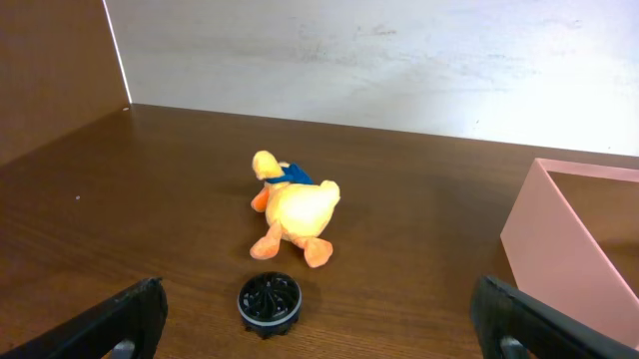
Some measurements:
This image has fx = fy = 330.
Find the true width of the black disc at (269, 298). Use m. 0.051 metres
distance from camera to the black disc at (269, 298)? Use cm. 26.0 centimetres
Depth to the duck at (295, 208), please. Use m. 0.320 metres
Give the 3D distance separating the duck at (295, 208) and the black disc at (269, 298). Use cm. 9.2 centimetres
